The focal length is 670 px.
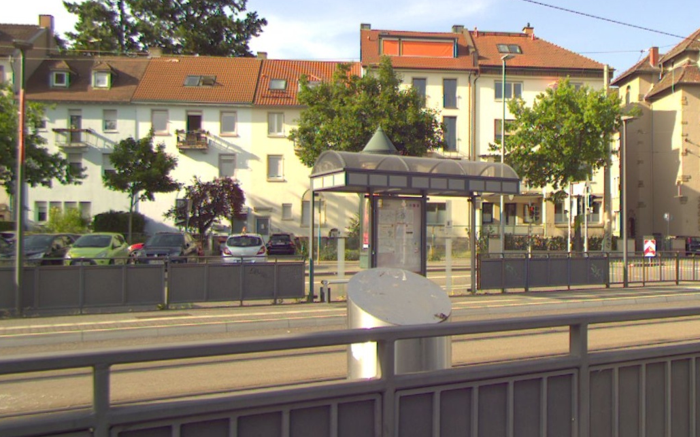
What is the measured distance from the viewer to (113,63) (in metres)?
50.7

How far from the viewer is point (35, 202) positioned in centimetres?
4783

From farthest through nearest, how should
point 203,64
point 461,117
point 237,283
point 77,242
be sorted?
point 203,64, point 461,117, point 77,242, point 237,283

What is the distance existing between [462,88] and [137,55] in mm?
24449

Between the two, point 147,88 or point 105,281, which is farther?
point 147,88

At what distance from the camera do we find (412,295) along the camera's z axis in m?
14.1

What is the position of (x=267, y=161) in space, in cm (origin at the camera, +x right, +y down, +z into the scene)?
(-564, -385, 4780)

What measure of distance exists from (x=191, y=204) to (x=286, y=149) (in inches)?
348

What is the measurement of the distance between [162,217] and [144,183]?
9.37 metres

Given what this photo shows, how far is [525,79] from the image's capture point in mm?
47658

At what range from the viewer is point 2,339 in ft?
30.9

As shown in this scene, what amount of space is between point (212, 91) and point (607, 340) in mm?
42141

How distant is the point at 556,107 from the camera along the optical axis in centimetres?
3622

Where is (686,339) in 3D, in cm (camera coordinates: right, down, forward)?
(469, 163, 892)

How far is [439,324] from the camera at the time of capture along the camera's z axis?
10.8 metres

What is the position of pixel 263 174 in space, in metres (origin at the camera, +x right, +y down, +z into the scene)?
(-5.90, -2.97, 47.59)

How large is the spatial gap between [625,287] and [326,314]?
783 centimetres

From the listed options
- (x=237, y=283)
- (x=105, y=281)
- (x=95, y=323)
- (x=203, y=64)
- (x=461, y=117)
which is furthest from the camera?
(x=203, y=64)

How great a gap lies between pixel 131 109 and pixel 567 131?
29262 millimetres

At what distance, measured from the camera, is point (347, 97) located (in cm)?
3898

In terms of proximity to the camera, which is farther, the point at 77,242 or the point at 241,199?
the point at 241,199

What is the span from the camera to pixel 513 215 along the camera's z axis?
47.5 metres

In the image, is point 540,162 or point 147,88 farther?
point 147,88
